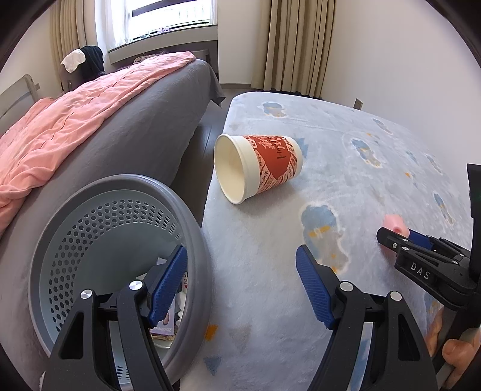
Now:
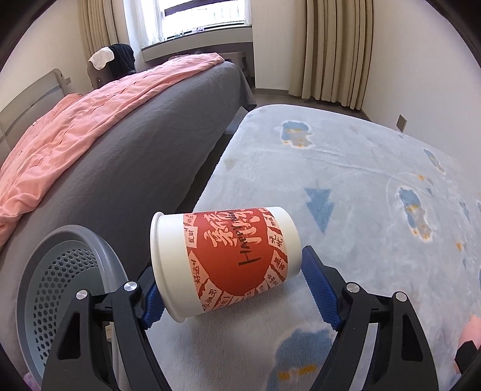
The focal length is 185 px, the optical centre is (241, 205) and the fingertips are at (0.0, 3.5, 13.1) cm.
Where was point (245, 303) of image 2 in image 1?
[271, 193]
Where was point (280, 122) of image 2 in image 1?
[260, 103]
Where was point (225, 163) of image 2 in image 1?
[230, 127]
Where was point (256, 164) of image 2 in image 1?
[252, 127]
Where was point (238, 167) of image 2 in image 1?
[241, 128]
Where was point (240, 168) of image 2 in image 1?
[242, 129]
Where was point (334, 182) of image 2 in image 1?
[305, 134]
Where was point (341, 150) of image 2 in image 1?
[307, 118]
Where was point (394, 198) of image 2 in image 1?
[348, 143]
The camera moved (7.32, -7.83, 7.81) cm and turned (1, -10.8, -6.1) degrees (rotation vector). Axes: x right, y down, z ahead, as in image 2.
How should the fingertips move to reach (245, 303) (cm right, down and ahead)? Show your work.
In image 1: (271, 193)
Lens distortion: too large to triangulate
Depth by eye: about 12.5 cm
Right of the camera: about 0.3 cm
Down from the camera: about 7.4 cm
From the fingertips = (right, down, depth) - fingertips = (0.3, 7.4, 12.5) - (0.0, 3.5, 13.1) = (0.3, 3.9, -0.6) cm
Between the fingers? no
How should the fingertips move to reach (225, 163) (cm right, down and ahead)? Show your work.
In image 1: (230, 127)
Lens distortion: small
Corrected for the turn = (230, 127) rotated by (-1, 10.8, 6.1) degrees = (273, 131)
Disparity in x = 273 - 225 = 48 px
Pixels from centre = 273 - 241 = 32 px
Depth = (focal length * move right - pixels from centre * move ahead) / disparity = (185 * 7.32 - 32 * 7.81) / 48 = (1354.2 - 249.92) / 48 = 1104.28 / 48 = 23.0 cm
Right of the camera = (x - centre x) * depth / focal length = (225 - 241) * 23.0 / 185 = -2.0 cm
Down from the camera = (y - centre y) * depth / focal length = (163 - 205) * 23.0 / 185 = -5.2 cm
From the fingertips = (right, down, depth) - fingertips = (-2.0, -5.2, 23.0) - (0.0, 3.5, 13.1) = (-2.0, -8.7, 9.9) cm
Between the fingers? no
